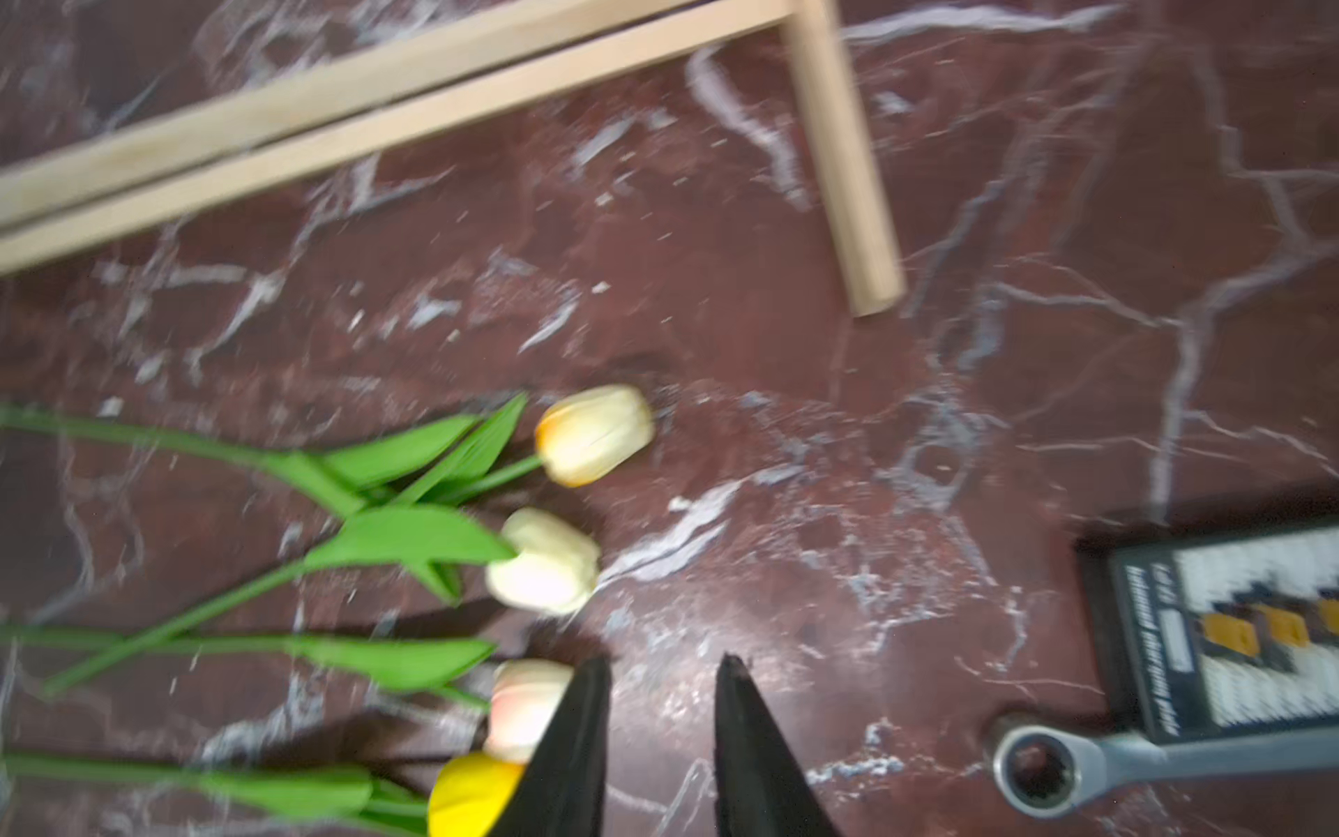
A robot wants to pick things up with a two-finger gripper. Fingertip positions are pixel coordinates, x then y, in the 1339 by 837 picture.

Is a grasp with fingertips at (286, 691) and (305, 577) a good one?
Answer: No

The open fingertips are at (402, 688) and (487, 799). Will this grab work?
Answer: No

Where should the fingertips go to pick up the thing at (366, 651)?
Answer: [[399, 610], [403, 706]]

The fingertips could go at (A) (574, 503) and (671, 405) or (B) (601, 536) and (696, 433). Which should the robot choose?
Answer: A

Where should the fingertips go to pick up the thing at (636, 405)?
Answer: [[575, 377], [633, 489]]

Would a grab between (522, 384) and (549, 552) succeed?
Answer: No

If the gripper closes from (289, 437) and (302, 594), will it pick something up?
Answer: No

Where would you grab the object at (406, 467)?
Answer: [[386, 414], [406, 577]]

